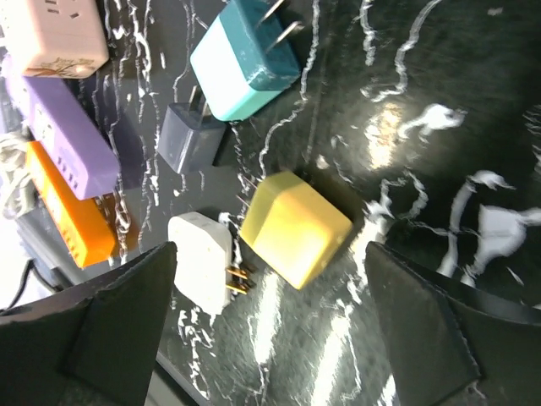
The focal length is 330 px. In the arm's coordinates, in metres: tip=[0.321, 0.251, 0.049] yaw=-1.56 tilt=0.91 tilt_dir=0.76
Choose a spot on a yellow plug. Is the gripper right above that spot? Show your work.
Yellow plug: pixel (292, 227)
Spot straight below the gripper: (286, 242)
Gap right in the image ≈ 0.003 m
Gap up in the image ≈ 0.008 m
Image right, in the arm's axes = (cos(yaw), sin(yaw)) = (cos(-1.56), sin(-1.56)) = (0.011, -1.000)
Image up, in the arm's axes = (-sin(yaw), cos(yaw)) = (1.000, 0.011)
Move = gap right * image right + gap up * image up = 0.003 * (0.011, -1.000) + 0.008 * (1.000, 0.011) = (0.008, -0.003) m
New position = tip + move = (0.321, 0.251) + (0.008, -0.003) = (0.329, 0.248) m
Length of the move = sqrt(0.008^2 + (-0.003)^2) = 0.009 m
Lined up (within 0.02 m)? 0.009 < 0.02, so yes
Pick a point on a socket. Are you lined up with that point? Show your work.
Socket: pixel (59, 123)
Spot straight below the gripper: (286, 242)
Gap right in the image ≈ -0.254 m
Gap up in the image ≈ 0.055 m
Image right, in the arm's axes = (cos(yaw), sin(yaw)) = (cos(-1.56), sin(-1.56)) = (0.011, -1.000)
Image up, in the arm's axes = (-sin(yaw), cos(yaw)) = (1.000, 0.011)
Move = gap right * image right + gap up * image up = -0.254 * (0.011, -1.000) + 0.055 * (1.000, 0.011) = (0.052, 0.255) m
New position = tip + move = (0.321, 0.251) + (0.052, 0.255) = (0.373, 0.506) m
Length of the move = sqrt(0.052^2 + 0.255^2) = 0.260 m
Lined up (within 0.02 m)? 0.260 >= 0.02, so no
